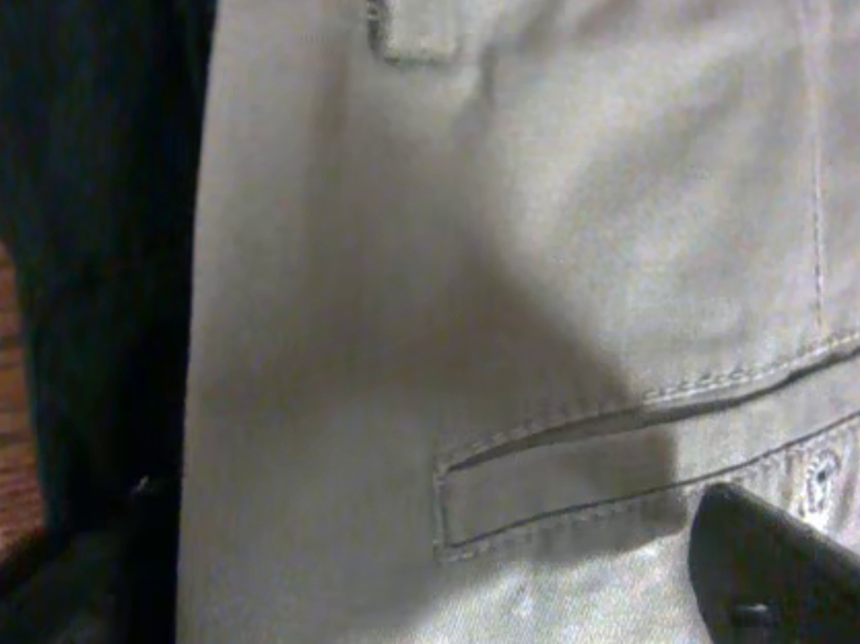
### How far does the arm still need to advance before the fingertips are even with the dark garment at x=54, y=15?
16 mm

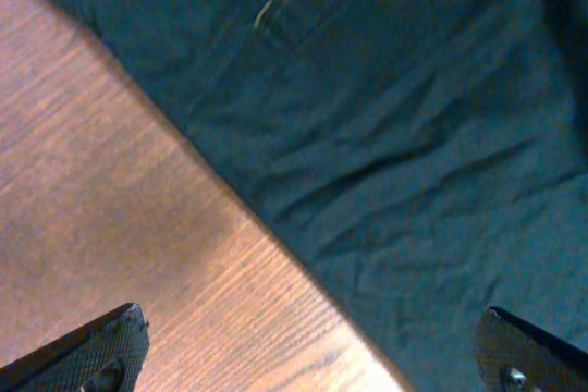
### How far does the arm still need to advance before the fingertips are even with the large dark navy garment at x=428, y=132?
130 mm

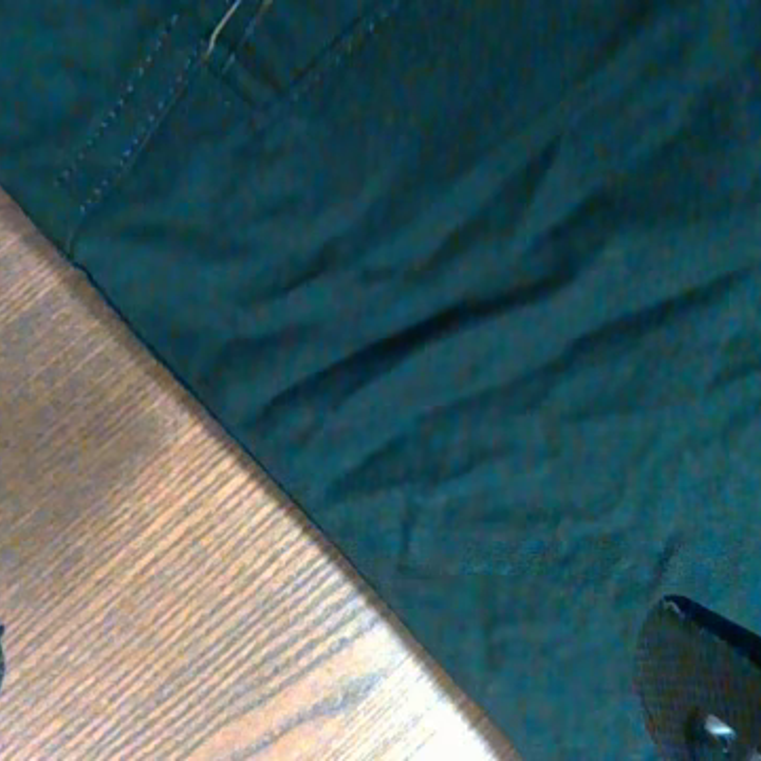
### How far does the arm still need to advance before the fingertips are even with the large dark navy garment at x=546, y=254?
131 mm

